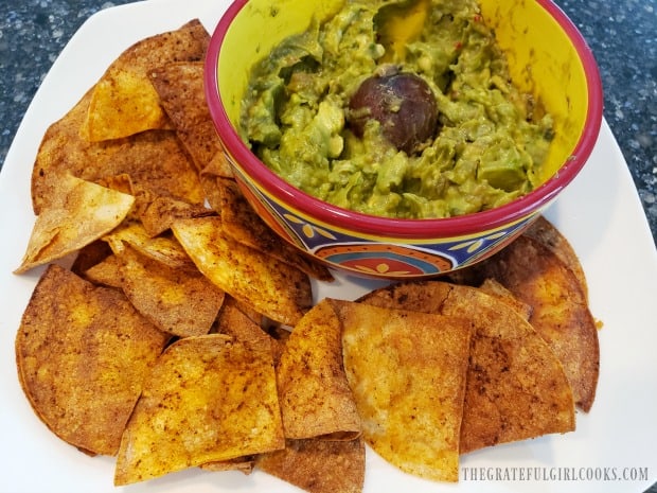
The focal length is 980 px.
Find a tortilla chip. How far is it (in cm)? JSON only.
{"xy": [495, 366], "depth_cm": 34.8}
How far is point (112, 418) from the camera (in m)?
0.339
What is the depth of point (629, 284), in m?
0.372
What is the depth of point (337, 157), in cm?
35.1
